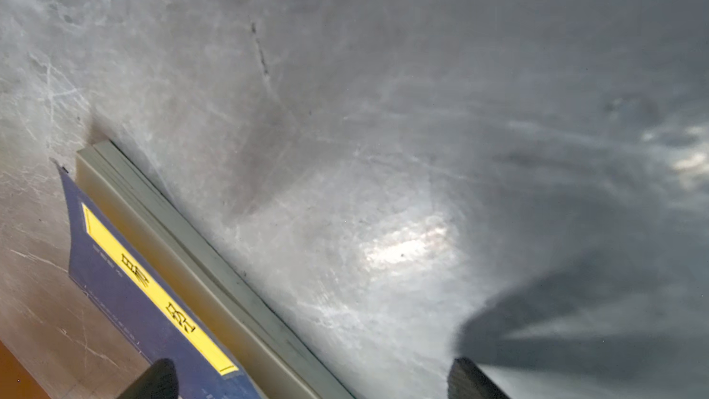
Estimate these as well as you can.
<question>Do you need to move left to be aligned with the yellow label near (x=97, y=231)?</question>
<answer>yes</answer>
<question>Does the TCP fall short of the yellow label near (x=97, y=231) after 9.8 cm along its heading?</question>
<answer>no</answer>
